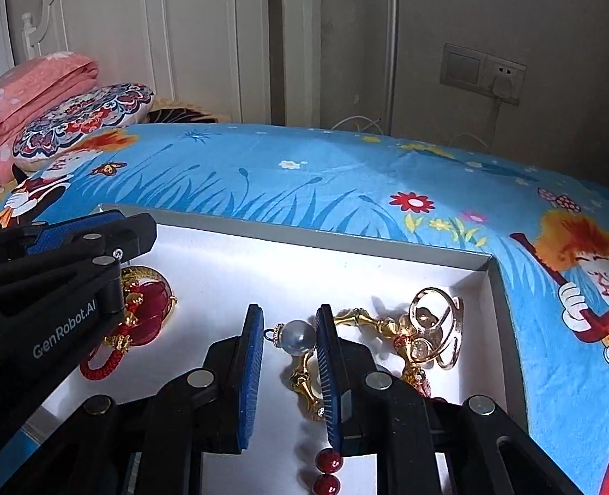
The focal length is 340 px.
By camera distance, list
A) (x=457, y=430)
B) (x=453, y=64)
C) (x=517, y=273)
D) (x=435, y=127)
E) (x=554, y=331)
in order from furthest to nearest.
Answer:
(x=435, y=127) → (x=453, y=64) → (x=517, y=273) → (x=554, y=331) → (x=457, y=430)

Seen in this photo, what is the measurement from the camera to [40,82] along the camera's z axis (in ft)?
2.399

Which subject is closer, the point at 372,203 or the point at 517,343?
the point at 517,343

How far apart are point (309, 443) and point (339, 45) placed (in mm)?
739

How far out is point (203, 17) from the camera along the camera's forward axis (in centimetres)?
67.2

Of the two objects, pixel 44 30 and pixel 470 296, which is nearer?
pixel 470 296

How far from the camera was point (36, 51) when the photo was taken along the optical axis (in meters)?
1.029

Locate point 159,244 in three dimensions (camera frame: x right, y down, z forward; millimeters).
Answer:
(-105, -2, 229)

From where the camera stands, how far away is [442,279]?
0.674 feet

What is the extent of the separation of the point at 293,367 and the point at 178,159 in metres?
0.276

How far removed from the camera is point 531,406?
0.146 meters

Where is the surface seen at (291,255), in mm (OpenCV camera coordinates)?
(-8, 5, 217)

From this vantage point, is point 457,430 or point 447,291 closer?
point 457,430

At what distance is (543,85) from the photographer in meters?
0.496

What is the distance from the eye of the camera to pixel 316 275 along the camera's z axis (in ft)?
0.694

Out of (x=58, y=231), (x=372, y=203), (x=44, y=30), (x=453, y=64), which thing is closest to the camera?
(x=58, y=231)

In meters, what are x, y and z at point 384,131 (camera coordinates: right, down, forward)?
(0.165, -0.233, 0.644)

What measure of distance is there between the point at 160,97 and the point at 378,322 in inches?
38.77

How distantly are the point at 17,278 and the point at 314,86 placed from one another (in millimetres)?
730

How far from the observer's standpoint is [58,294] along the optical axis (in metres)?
0.063

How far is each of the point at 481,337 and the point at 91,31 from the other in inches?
53.27

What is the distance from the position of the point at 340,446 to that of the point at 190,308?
0.503ft

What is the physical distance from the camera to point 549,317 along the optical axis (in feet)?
0.628
